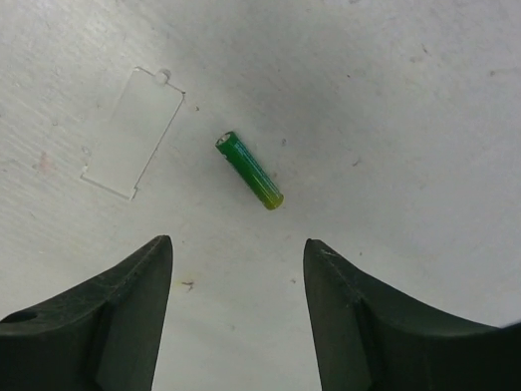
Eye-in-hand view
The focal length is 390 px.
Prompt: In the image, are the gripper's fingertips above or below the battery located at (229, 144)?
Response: below

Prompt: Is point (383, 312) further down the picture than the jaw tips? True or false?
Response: true

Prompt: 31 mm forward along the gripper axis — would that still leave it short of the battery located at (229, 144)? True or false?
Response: true

